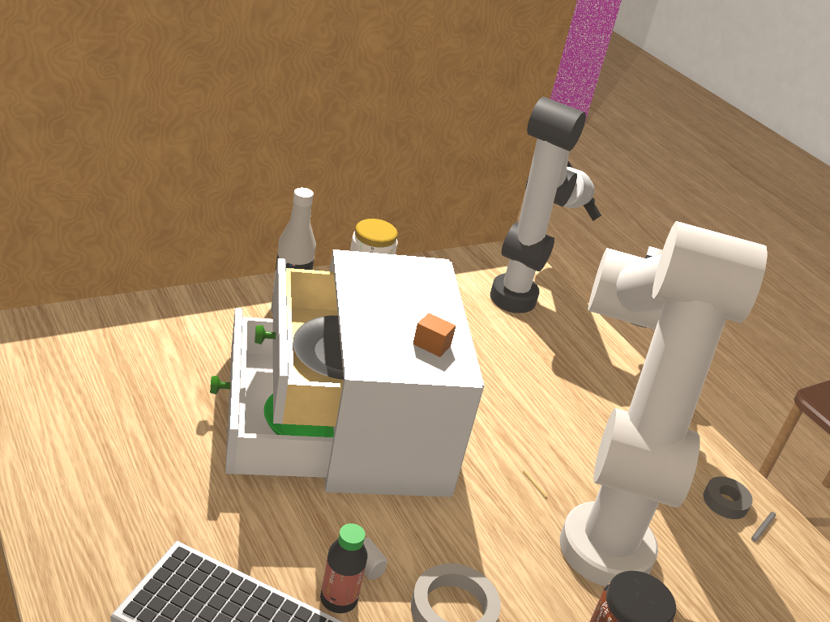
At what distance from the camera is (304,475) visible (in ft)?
4.455

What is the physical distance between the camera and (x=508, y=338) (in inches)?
67.92

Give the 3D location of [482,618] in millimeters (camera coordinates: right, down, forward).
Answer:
(82, 374, 1204)

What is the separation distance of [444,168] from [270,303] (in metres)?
0.437

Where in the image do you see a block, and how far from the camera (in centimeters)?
(434, 334), 130.1 centimeters

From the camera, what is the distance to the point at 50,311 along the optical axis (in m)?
1.566

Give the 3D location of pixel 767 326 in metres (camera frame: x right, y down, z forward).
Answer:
(1.299, 0.058, 3.645)

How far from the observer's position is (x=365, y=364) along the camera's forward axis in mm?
1273

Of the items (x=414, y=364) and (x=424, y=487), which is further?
(x=424, y=487)

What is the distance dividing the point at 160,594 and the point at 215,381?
33.7 cm

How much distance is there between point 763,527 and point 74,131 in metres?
1.174

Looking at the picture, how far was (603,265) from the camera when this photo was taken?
1445 millimetres

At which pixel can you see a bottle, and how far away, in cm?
(344, 570), 115.6 cm

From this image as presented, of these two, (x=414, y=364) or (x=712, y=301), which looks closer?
(x=712, y=301)

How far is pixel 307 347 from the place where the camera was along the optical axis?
1414mm

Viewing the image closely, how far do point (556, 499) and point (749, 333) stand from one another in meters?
2.391

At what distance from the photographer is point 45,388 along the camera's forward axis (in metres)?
1.425

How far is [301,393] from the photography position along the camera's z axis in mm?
1269

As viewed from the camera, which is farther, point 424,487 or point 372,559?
point 424,487
